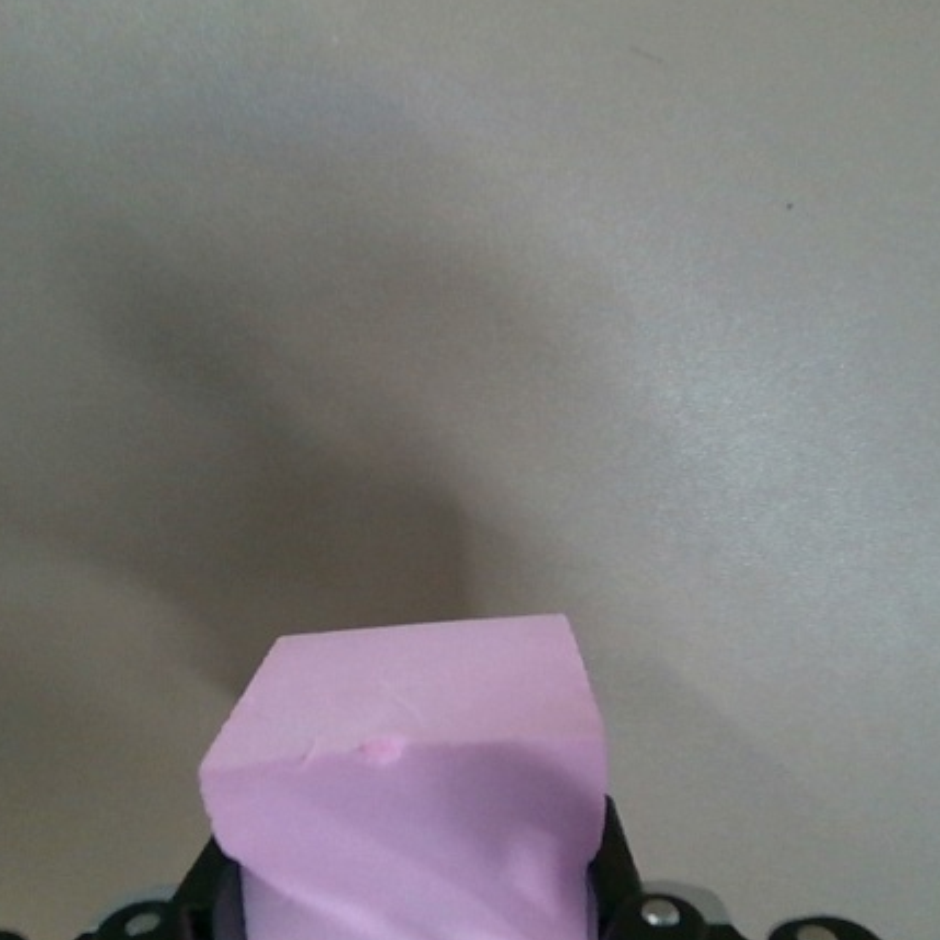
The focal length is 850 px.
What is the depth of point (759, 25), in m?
0.202
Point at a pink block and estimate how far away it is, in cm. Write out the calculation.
Pixel: (404, 778)
Opposite edges: (227, 850), (601, 824)
Span in pixels = √((601 - 227)² + (850 - 824)²) = 375 px
True span ≈ 5.8 cm
Depth = focal length × true span / span in pixels = 850 × 5.8 / 375 = 13.1 cm
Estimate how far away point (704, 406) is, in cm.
22.1
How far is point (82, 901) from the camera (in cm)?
26.2
